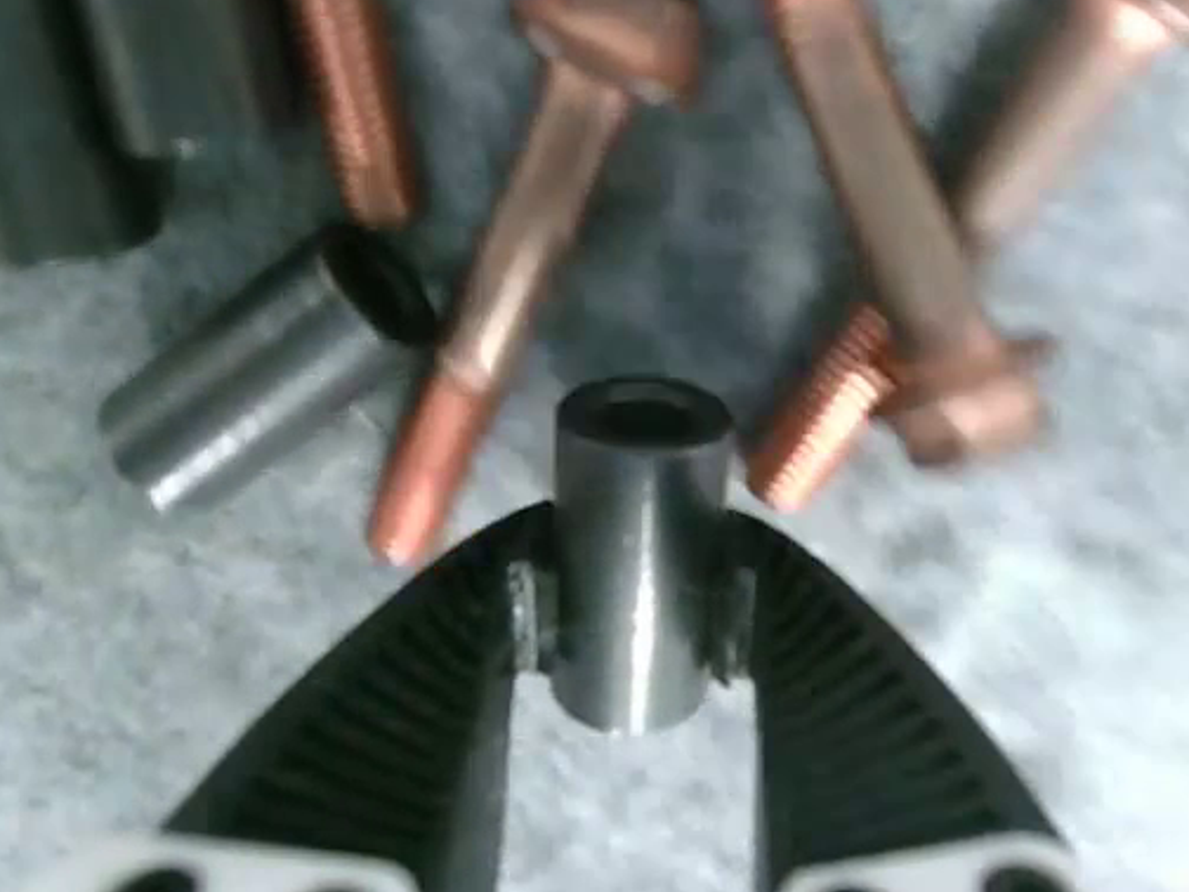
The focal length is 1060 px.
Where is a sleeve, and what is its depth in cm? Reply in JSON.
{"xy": [642, 529], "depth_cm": 10.6}
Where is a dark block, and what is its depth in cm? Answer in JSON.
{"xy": [36, 83], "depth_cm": 10.2}
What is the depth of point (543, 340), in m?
0.124
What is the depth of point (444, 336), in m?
0.118
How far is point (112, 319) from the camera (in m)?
0.124
